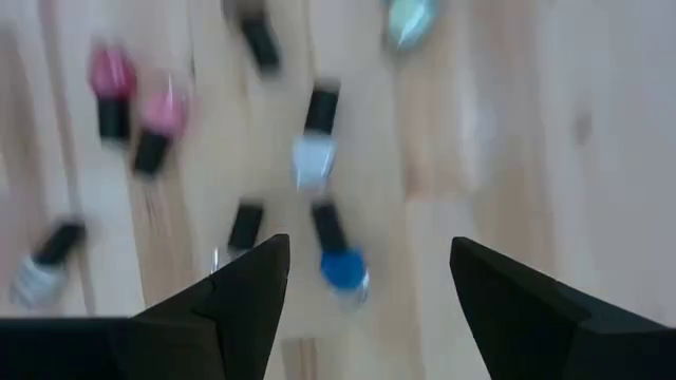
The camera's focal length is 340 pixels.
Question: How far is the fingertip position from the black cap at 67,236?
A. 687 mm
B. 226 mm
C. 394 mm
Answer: B

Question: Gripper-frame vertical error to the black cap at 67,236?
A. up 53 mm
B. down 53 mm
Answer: B

